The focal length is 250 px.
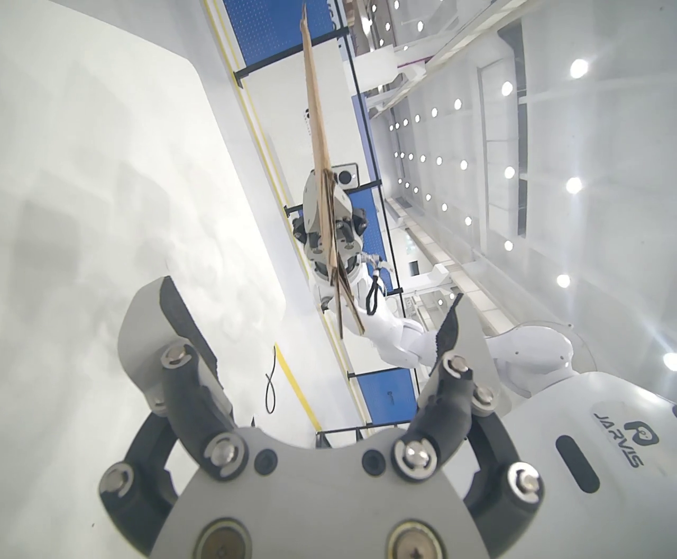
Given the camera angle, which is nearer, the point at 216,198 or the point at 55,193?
the point at 55,193

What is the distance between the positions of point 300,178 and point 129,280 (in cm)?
293.1

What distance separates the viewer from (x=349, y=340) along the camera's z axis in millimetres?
4005

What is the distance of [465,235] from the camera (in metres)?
5.698

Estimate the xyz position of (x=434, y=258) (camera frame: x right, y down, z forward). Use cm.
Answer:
(277.1, -64.0, 628.7)

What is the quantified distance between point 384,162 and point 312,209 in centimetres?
709.8

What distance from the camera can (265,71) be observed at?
2461mm

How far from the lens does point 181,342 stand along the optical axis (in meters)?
0.085

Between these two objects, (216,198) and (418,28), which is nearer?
(216,198)

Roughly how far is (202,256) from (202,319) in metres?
0.103

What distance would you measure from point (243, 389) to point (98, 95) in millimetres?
448

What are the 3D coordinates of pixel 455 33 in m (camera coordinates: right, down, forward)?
(2.119, -4.018, 3.736)

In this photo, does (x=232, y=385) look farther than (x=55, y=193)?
Yes

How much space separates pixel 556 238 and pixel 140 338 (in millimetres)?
5171

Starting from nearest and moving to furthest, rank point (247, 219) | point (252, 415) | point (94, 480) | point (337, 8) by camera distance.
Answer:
point (94, 480) → point (252, 415) → point (247, 219) → point (337, 8)

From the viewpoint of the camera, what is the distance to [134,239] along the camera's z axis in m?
0.280

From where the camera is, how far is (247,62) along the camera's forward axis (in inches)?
95.88

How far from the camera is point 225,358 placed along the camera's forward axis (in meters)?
0.405

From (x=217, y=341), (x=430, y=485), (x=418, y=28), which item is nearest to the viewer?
(x=430, y=485)

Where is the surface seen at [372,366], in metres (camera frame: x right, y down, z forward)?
(0.802, 1.361, 4.178)

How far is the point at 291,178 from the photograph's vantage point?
9.689 feet

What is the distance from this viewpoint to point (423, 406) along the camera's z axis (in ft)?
0.244

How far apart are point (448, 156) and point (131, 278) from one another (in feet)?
21.764
